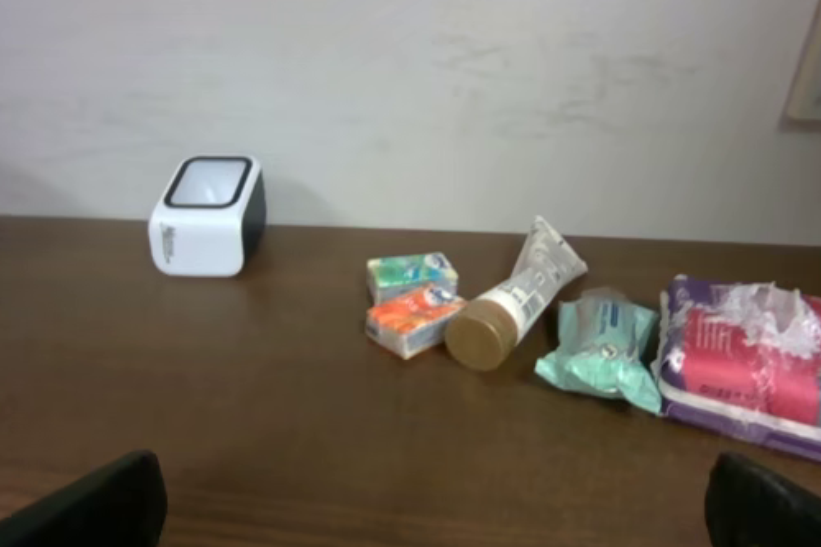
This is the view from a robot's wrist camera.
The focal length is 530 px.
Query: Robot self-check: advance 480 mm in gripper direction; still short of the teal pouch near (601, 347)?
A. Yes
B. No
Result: B.
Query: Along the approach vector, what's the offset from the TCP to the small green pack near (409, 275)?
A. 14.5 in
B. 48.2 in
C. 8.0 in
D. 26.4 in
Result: A.
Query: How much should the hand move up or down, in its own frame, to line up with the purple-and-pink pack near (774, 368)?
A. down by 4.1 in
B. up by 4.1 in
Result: A.
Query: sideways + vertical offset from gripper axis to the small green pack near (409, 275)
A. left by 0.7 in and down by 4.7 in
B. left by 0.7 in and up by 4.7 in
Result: A.
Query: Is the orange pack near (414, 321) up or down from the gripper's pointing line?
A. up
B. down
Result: B.
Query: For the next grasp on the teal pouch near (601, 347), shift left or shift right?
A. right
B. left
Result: A.
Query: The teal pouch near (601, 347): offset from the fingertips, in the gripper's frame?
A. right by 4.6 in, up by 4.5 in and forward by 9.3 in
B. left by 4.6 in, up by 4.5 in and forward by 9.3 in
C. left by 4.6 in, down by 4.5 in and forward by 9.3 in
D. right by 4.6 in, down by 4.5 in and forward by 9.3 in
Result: D.
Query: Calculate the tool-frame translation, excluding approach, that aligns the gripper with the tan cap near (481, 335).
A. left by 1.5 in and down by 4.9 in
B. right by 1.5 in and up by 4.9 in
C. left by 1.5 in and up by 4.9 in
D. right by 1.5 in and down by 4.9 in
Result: D.
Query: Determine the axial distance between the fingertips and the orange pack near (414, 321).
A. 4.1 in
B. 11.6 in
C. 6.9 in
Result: B.
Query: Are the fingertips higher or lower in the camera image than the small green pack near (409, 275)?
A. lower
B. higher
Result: A.
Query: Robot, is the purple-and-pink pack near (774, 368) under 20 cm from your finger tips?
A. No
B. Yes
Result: A.
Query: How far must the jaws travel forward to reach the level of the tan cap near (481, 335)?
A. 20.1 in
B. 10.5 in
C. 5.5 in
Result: B.
